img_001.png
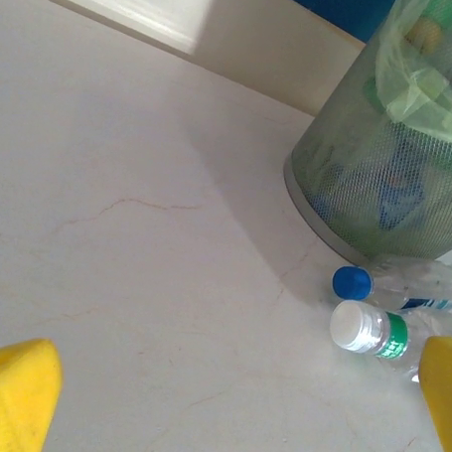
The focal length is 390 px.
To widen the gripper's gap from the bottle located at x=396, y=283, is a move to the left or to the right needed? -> Left.
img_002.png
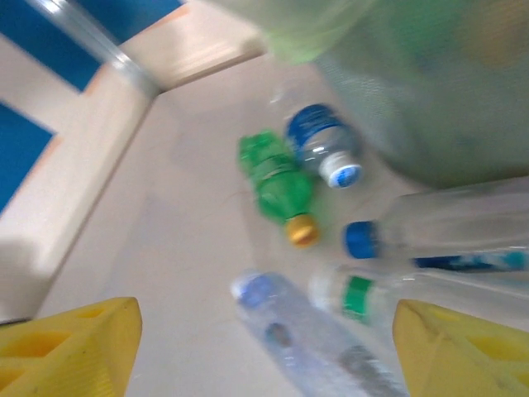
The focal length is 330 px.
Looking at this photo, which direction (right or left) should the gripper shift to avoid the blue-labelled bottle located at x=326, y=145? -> Left.
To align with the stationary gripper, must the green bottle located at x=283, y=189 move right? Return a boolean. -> False
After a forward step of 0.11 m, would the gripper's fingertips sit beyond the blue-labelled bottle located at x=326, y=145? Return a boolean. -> False
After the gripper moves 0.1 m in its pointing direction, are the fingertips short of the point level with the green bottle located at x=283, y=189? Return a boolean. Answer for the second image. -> True
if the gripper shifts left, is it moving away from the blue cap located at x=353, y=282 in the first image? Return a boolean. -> True
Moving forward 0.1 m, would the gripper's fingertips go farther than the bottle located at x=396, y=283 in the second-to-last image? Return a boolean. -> False
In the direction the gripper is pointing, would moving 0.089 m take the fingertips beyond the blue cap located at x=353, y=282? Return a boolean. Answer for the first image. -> False
